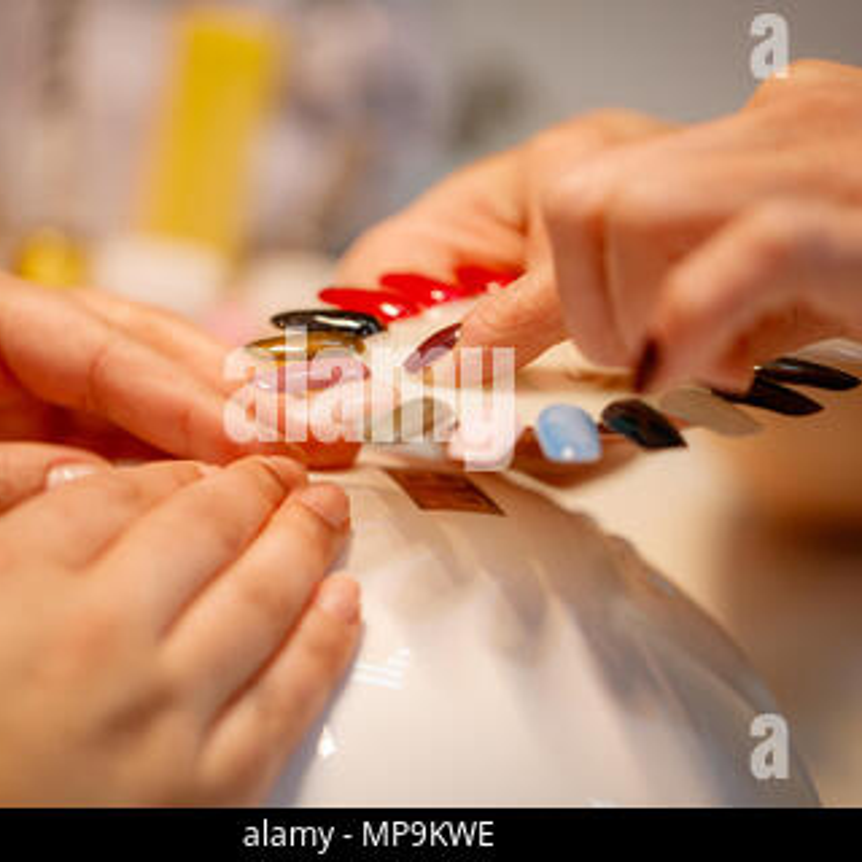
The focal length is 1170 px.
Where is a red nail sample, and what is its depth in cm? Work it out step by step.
Position in the image: (373, 303)
Endpoints: (319, 294), (421, 311)
Size in the image = √((421 - 319)² + (311 - 294)²) = 103 px
Physical size ≈ 2.7 cm
Distance = focal length · physical size / size in the image = 1170 · 2.7 / 103 = 30.7 cm
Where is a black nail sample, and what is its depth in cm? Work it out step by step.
Position in the image: (329, 321)
Endpoints: (273, 319), (383, 327)
Size in the image = √((383 - 273)² + (327 - 319)²) = 110 px
Physical size ≈ 2.7 cm
Distance = focal length · physical size / size in the image = 1170 · 2.7 / 110 = 28.7 cm
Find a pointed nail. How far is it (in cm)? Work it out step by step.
Position in the image: (311, 375)
Endpoints: (251, 383), (365, 367)
Size in the image = √((365 - 251)² + (383 - 367)²) = 115 px
Physical size ≈ 2.7 cm
Distance = focal length · physical size / size in the image = 1170 · 2.7 / 115 = 27.5 cm
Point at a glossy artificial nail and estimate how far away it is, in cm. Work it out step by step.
Position in the image: (305, 346)
Endpoints: (249, 348), (359, 340)
Size in the image = √((359 - 249)² + (348 - 340)²) = 110 px
Physical size ≈ 2.6 cm
Distance = focal length · physical size / size in the image = 1170 · 2.6 / 110 = 27.7 cm
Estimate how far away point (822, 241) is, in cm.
19.7
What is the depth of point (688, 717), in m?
0.246
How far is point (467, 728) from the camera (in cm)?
23.0
